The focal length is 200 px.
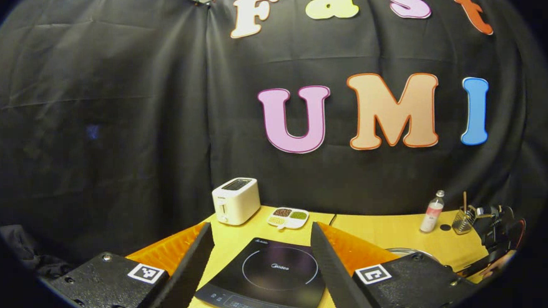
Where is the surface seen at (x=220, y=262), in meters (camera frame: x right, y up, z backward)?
(-0.155, -0.381, -0.513)

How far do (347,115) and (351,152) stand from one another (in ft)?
0.52

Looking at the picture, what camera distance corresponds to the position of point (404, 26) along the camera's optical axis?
487 mm

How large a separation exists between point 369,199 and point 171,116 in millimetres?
939

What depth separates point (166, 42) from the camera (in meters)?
0.72

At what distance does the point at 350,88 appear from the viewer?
649 millimetres

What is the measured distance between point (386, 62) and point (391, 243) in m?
0.73

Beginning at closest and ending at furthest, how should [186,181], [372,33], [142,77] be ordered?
1. [372,33]
2. [142,77]
3. [186,181]

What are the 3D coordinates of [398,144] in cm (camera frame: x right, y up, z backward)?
(46.1, 2.7, -63.6)

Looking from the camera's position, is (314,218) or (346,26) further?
(314,218)

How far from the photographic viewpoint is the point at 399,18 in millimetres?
483

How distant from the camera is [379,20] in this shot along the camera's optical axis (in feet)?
1.73

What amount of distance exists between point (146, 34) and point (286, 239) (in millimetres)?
1160

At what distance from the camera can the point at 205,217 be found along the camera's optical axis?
3.082 ft

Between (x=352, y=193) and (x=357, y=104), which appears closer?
(x=357, y=104)

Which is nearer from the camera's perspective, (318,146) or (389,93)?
(389,93)

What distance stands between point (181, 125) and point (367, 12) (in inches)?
39.00

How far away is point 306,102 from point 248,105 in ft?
0.89

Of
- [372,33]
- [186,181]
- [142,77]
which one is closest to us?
[372,33]

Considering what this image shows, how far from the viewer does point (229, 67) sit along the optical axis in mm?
864

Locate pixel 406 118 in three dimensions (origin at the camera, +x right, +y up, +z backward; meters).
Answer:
(0.478, 0.132, -0.594)

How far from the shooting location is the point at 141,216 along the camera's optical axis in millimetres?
686

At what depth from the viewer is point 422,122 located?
57.6cm
